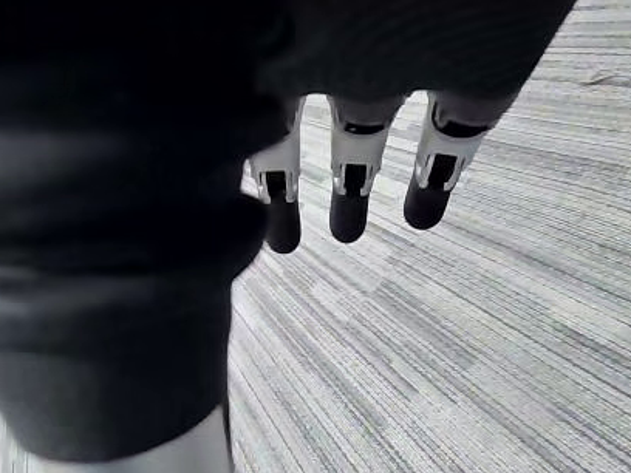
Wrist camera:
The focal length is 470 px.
distance from the surface at x=521, y=96 to the surface at x=316, y=42 is roughly 84.9 cm
The surface at x=316, y=42 lies at roughly 6.8 cm from the camera.
The distance of the surface at x=5, y=181 from the surface at x=569, y=6 is about 8.0 cm.
